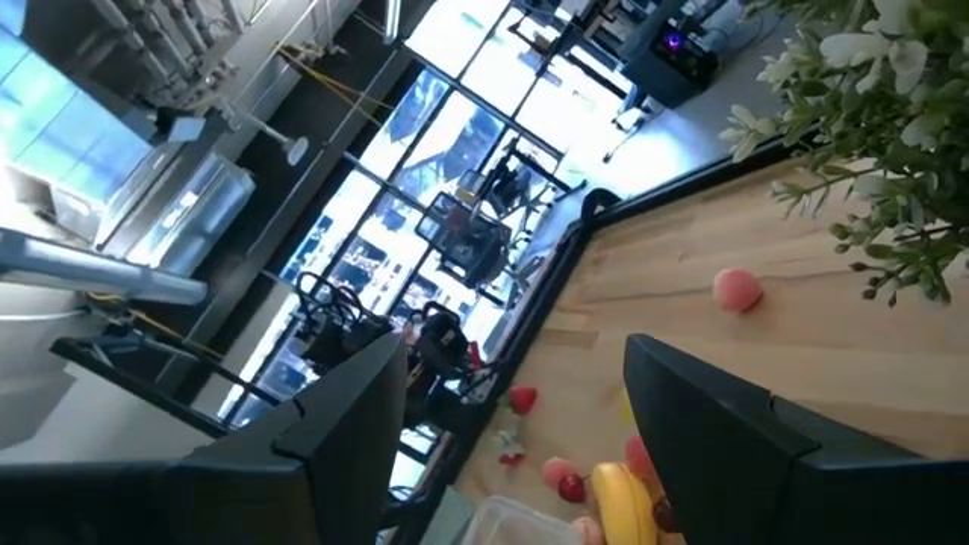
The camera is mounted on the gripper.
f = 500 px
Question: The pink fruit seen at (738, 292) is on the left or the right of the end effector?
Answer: Right.

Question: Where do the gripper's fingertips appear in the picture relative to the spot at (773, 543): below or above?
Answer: Above.

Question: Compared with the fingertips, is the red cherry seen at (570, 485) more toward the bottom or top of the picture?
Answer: Bottom.

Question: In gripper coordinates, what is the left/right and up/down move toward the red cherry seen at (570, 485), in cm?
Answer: Right 6.4 cm, down 26.5 cm.

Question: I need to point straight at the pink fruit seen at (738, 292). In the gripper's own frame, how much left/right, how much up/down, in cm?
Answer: Right 17.8 cm, down 8.7 cm.

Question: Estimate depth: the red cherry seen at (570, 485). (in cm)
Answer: 42.3 cm.

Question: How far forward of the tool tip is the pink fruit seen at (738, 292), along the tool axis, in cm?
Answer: 23.9 cm.

